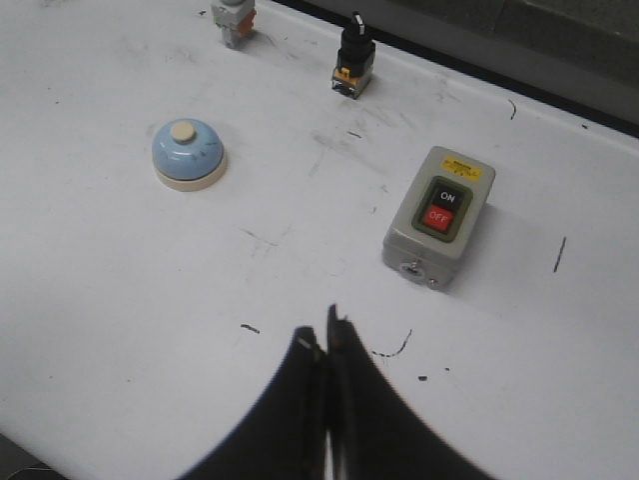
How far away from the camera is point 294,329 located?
368 millimetres

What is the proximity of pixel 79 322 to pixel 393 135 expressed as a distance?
0.31 metres

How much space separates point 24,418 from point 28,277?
0.11 meters

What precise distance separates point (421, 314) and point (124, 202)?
261 mm

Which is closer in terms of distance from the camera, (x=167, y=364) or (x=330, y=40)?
(x=167, y=364)

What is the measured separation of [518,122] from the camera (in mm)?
483

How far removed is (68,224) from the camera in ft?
1.32

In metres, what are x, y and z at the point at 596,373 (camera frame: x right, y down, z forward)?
(0.204, 0.105, 0.361)

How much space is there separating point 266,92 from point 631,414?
40.6 cm

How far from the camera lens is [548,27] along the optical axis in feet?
1.41

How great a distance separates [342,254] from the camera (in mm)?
402

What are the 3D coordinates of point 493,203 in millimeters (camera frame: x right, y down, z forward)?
(156, -22, 434)

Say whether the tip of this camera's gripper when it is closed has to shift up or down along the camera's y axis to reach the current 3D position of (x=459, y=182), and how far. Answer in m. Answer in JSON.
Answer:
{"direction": "up", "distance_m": 0.067}

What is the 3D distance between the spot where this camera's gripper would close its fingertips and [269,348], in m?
0.25

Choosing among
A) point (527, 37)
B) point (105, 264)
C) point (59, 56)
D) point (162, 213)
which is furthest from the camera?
point (59, 56)

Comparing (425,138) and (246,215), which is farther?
(425,138)

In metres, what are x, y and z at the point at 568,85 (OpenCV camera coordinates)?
(0.244, -0.138, 0.480)

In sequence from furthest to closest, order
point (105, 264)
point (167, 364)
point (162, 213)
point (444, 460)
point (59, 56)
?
point (59, 56)
point (162, 213)
point (105, 264)
point (167, 364)
point (444, 460)

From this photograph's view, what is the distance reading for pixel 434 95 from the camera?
1.632 feet

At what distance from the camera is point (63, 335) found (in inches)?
14.03

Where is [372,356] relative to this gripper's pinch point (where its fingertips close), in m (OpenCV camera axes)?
(0.038, 0.061, 0.243)

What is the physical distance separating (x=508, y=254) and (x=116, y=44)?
1.435ft

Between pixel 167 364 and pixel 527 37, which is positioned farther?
pixel 527 37

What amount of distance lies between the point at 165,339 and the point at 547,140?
0.39 metres

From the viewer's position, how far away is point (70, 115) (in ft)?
1.52

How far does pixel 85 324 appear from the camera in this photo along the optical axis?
36.1 centimetres

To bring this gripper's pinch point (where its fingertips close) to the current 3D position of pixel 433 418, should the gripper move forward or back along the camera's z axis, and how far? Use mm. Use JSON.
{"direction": "forward", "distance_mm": 223}
